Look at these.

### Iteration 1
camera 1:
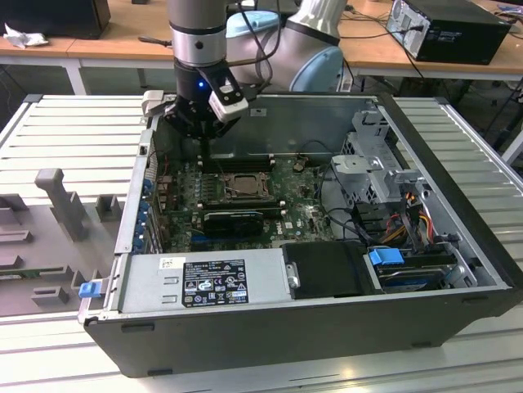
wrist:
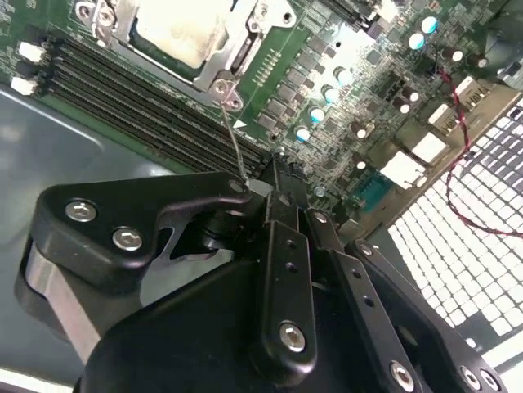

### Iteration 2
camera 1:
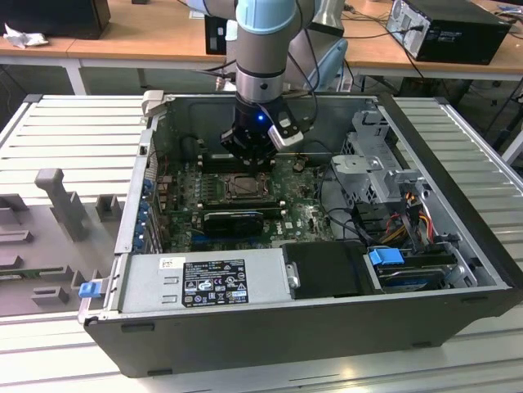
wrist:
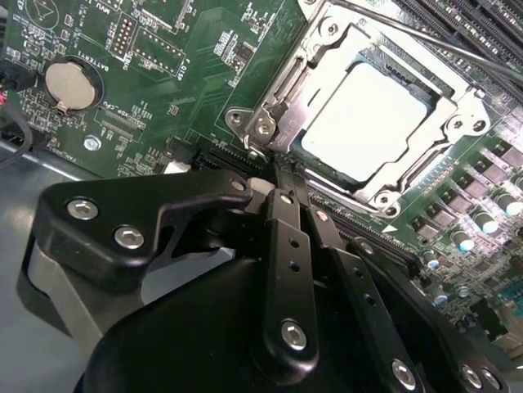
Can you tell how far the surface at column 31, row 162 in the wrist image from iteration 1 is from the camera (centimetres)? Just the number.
16.6
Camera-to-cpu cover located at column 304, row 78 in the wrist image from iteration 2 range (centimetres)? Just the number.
12.9
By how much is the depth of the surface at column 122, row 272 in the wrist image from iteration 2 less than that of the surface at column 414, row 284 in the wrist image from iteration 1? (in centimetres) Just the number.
10.0
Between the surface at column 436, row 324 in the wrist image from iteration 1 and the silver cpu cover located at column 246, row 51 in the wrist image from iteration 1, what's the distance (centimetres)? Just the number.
15.7
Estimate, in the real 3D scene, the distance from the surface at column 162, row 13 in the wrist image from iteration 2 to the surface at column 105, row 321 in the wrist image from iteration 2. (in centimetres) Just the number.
11.2
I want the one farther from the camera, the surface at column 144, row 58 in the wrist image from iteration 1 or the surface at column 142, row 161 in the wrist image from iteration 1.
surface at column 142, row 161 in the wrist image from iteration 1
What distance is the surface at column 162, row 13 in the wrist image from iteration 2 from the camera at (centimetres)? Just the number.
12.3
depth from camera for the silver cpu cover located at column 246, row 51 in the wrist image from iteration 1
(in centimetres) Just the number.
17.9
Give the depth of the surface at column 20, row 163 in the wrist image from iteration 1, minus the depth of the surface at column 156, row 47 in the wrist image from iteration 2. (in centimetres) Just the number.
3.3
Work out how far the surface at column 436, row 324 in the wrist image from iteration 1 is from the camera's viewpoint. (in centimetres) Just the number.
9.2
